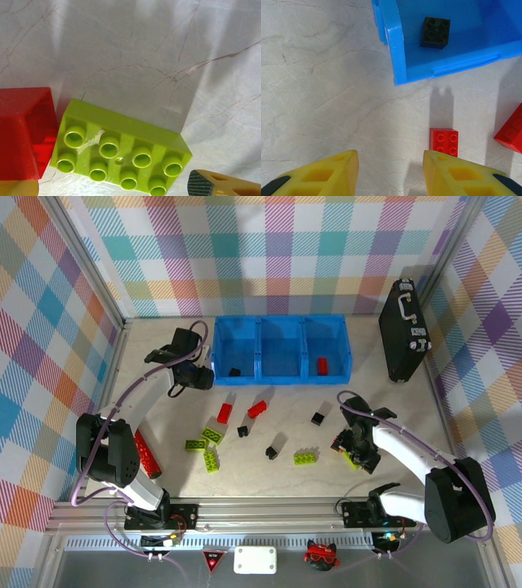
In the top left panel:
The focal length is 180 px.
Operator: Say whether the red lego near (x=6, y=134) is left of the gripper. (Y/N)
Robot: Y
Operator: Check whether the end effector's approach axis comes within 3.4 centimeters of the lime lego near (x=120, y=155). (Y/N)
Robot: Y
